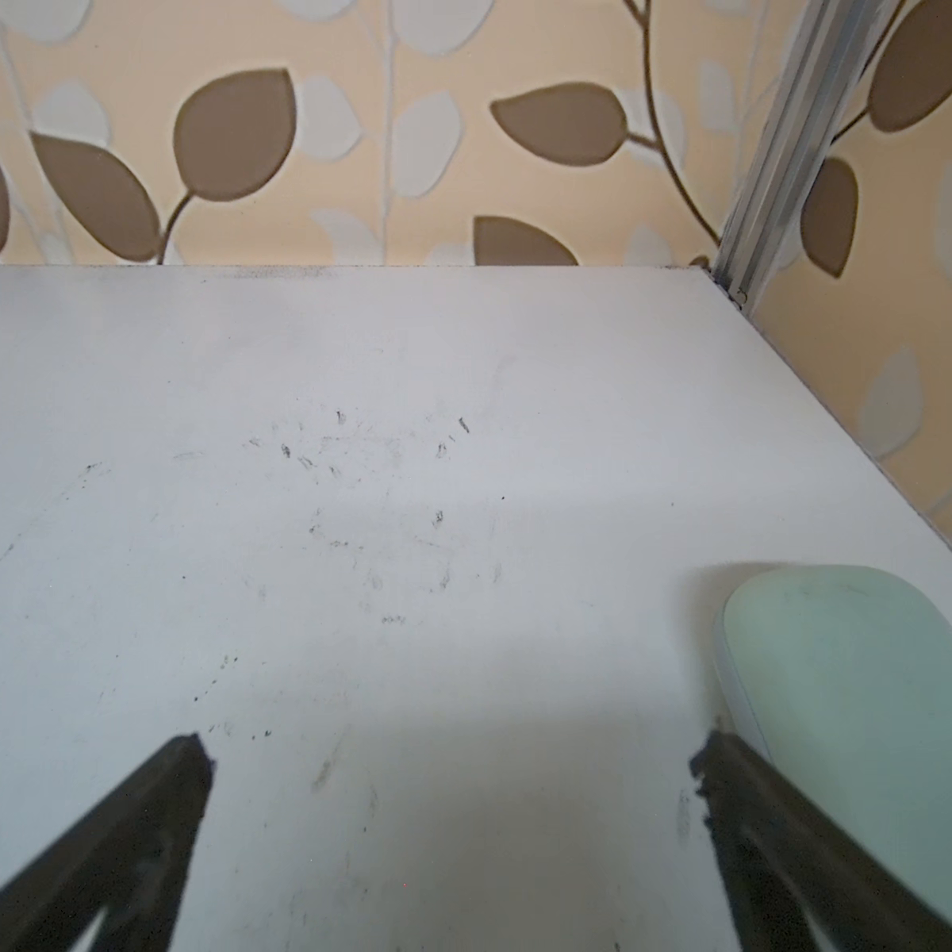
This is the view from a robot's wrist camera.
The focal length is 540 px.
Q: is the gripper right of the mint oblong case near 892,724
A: no
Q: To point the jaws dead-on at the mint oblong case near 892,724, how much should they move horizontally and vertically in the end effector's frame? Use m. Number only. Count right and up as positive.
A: (0.125, -0.042)
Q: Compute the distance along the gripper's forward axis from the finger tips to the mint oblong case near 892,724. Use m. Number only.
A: 0.040
